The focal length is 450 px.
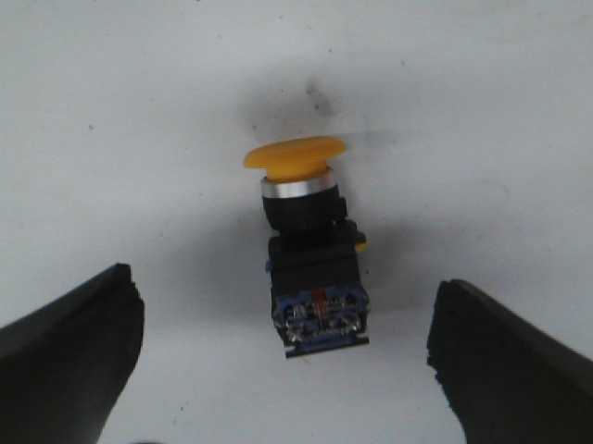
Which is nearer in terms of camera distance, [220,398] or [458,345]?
[458,345]

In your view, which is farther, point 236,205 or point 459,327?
point 236,205

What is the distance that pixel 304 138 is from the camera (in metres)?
0.18

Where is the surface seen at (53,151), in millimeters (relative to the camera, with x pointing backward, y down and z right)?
(-180, -20, -96)

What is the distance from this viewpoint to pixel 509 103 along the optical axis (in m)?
0.19

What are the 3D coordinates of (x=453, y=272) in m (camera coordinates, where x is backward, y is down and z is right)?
(-0.195, 0.030, 0.067)

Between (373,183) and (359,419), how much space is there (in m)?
0.10

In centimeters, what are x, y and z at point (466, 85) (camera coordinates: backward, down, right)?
(-18.6, -4.7, 6.9)

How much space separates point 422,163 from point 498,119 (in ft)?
0.12

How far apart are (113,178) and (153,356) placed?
0.08 m

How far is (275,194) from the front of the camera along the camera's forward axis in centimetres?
16.1

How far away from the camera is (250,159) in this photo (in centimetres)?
16.1

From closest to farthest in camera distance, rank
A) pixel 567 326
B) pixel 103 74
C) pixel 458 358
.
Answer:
pixel 458 358 → pixel 103 74 → pixel 567 326

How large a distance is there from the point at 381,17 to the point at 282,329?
12.7 centimetres

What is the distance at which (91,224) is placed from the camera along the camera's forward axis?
18.3 cm

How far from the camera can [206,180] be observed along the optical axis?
0.605 feet

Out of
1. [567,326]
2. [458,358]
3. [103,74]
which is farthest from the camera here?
[567,326]

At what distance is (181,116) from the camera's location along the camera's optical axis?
181 millimetres

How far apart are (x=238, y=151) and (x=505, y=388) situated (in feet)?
0.43

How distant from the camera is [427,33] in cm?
18.3

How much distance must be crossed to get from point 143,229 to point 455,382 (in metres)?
0.13

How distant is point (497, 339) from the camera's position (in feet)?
0.27

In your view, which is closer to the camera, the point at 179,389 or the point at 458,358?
the point at 458,358
